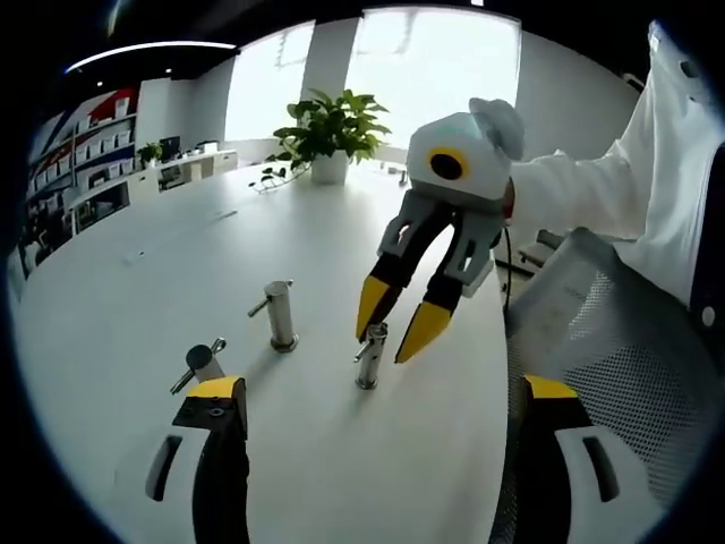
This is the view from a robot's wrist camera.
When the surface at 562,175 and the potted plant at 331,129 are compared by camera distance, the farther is the potted plant at 331,129.
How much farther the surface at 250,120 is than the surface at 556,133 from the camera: 117.1 cm.
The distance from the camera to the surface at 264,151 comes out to 280.9 cm.
